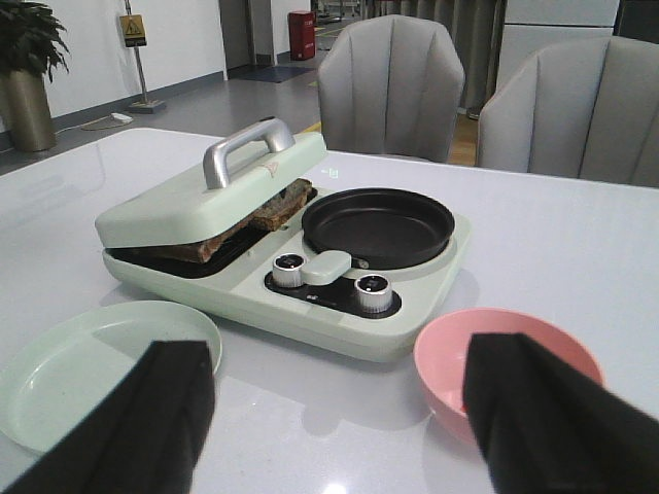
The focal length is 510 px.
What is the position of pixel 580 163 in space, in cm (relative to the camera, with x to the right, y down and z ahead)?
(61.3, -17.4, 123.7)

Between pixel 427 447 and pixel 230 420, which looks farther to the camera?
pixel 230 420

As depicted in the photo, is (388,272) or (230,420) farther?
(388,272)

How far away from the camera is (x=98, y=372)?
17.88 inches

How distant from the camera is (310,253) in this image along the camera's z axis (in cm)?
52.1

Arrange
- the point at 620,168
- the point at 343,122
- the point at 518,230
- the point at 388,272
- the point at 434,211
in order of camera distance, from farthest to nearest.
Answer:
the point at 343,122
the point at 620,168
the point at 518,230
the point at 434,211
the point at 388,272

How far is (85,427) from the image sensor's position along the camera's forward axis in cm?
7.3

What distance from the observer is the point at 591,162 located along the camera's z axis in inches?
47.84

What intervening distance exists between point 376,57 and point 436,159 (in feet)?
1.334

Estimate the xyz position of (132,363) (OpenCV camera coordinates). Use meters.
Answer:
(-0.176, 0.117, 0.462)

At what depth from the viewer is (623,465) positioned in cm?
6.6

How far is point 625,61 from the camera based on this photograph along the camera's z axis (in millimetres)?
1151

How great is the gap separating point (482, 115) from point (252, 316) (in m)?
0.947

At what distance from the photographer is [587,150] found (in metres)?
1.220

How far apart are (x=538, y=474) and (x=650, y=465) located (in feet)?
0.048

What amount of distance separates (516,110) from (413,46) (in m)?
0.616

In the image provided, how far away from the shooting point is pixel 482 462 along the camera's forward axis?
36.9 cm

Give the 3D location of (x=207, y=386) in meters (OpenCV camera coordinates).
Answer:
(-0.023, 0.029, 0.097)

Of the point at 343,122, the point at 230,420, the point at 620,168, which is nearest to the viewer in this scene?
the point at 230,420

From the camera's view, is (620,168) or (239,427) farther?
(620,168)

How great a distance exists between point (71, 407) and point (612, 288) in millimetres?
545

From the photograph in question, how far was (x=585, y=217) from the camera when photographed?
0.711 m

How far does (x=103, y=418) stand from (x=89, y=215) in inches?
29.75
